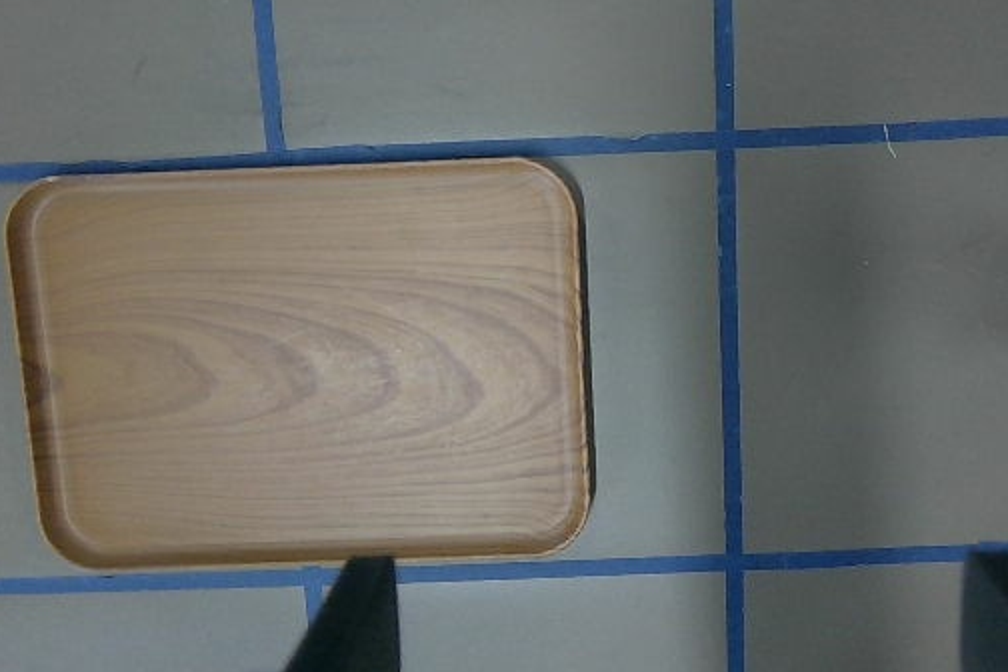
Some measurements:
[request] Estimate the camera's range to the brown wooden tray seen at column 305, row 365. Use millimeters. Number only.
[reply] 514
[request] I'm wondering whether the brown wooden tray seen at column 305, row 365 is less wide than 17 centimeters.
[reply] No
